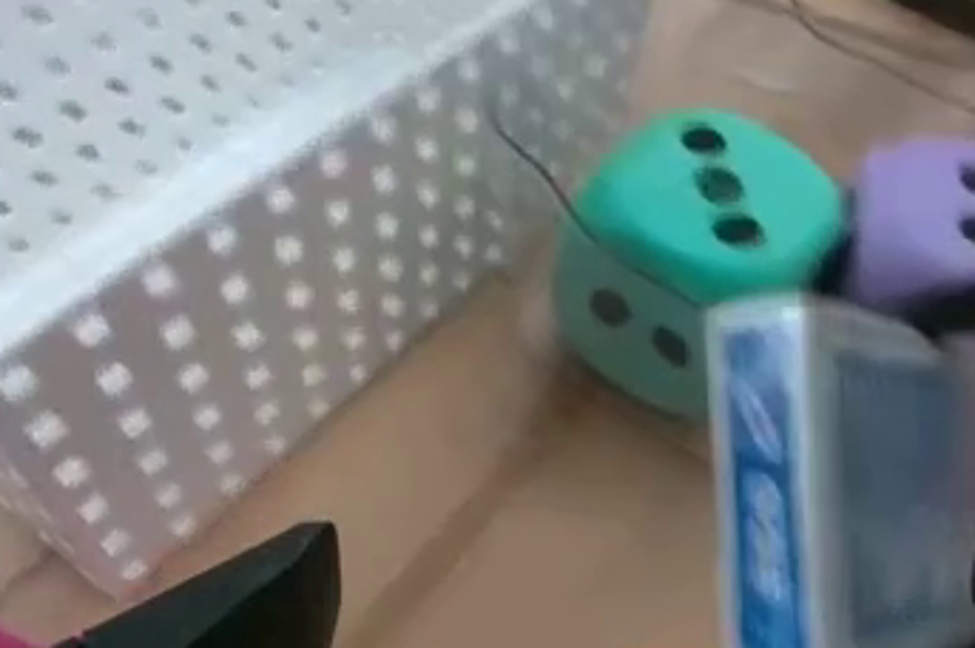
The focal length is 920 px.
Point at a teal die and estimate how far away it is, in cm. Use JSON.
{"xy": [706, 228], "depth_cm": 30.1}
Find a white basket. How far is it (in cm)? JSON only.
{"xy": [100, 163], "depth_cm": 35.8}
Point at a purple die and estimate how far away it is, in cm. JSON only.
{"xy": [965, 217], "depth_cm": 32.4}
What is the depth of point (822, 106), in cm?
48.7
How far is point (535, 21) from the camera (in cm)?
30.2
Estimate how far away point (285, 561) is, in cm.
9.2
